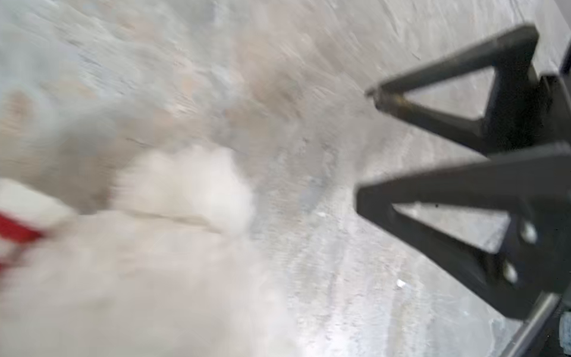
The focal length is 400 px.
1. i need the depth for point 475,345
31.5 centimetres
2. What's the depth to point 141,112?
24.6 centimetres
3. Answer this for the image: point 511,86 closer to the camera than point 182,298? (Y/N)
N
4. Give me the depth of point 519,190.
12.8 centimetres
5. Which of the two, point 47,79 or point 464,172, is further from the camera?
point 47,79
